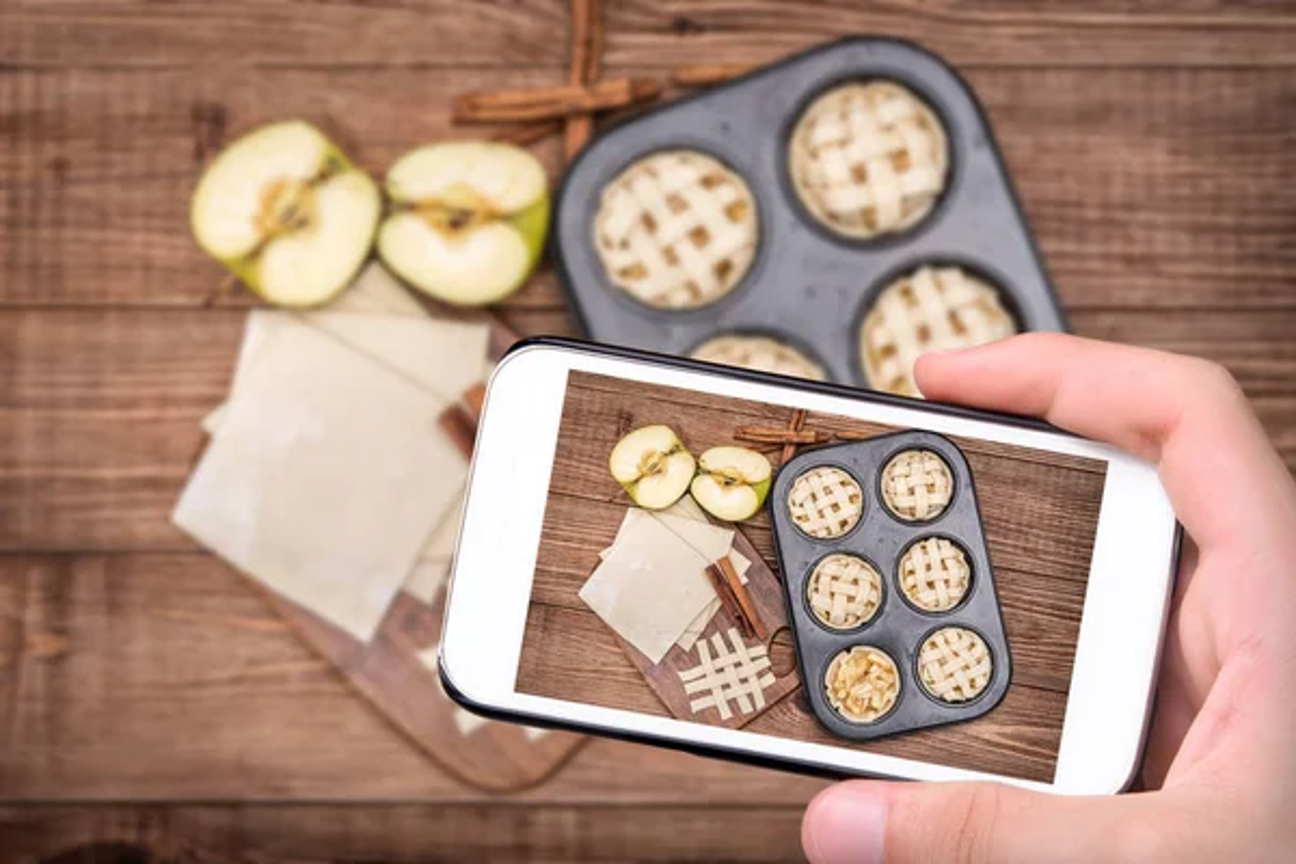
The breadth of the halved apple located at (286, 214) is about 7 cm.
Based on the photo, the length of the cinnamon stick located at (551, 100) is estimated at 9 cm.
As the crow flies, the cinnamon stick located at (551, 100) to the muffin tin located at (795, 240) is 12 cm.
The cinnamon stick located at (551, 100) lies at roughly 73 cm from the camera.
